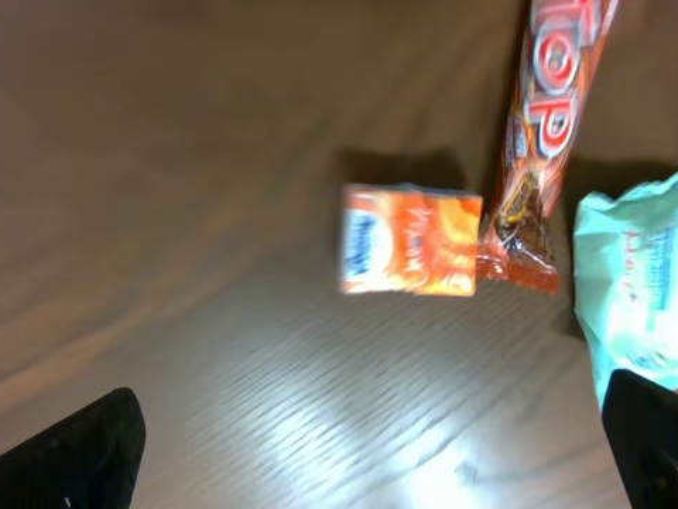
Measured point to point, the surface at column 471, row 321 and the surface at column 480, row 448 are 88mm apart.
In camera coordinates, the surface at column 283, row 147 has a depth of 265mm.
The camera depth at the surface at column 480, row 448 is 298mm.
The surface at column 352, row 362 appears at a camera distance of 287mm.
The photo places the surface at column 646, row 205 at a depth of 249mm.
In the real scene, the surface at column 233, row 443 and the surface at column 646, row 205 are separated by 285mm, point to point.
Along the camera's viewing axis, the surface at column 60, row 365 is 282mm out.
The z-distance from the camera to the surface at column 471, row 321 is 285mm.
